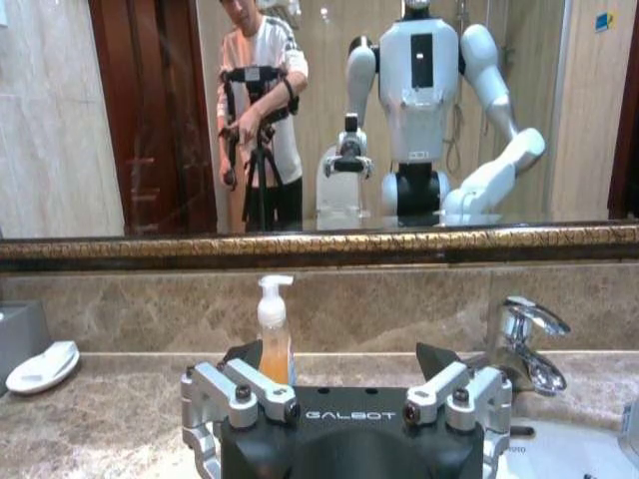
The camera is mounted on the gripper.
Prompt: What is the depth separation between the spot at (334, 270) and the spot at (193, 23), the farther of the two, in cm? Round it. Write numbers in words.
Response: One hundred eleven centimetres

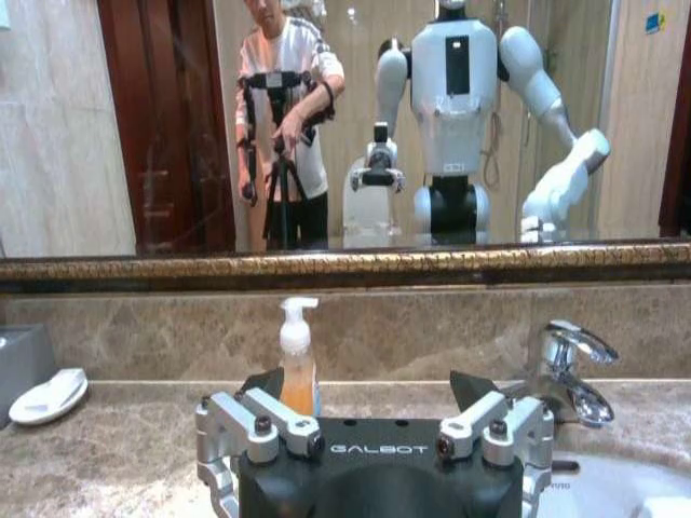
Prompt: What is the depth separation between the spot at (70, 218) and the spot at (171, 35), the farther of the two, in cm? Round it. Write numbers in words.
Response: Seventy-four centimetres

